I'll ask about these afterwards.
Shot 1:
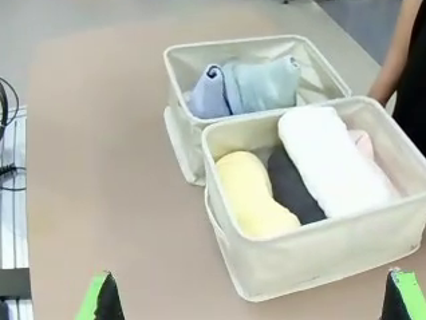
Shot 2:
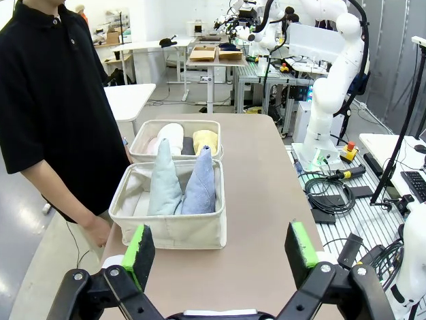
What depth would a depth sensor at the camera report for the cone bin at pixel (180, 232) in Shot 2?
about 56.8 cm

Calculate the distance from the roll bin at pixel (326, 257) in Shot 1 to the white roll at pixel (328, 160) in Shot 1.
about 13.5 cm

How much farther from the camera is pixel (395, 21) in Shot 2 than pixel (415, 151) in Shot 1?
193.0 cm

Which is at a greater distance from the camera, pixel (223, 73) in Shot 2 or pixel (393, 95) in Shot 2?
pixel (223, 73) in Shot 2

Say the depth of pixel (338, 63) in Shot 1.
about 260.2 cm

